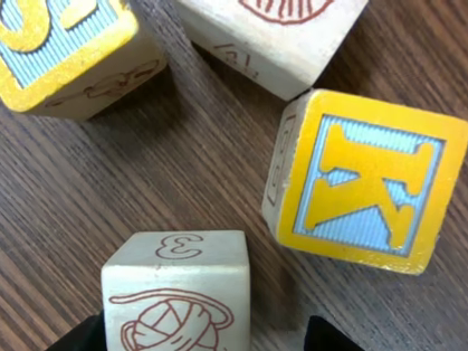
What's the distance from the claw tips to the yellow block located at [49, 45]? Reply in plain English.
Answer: Distance from the fingertips to the yellow block located at [49, 45]: 3.0 inches.
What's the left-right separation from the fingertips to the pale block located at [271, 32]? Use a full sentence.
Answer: To line the gripper up with the pale block located at [271, 32], it needs to move 0.5 inches right.
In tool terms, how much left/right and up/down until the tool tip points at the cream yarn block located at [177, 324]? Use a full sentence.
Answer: Lining up the fingers on the cream yarn block located at [177, 324] means moving them 0.2 inches left and 0.6 inches up.
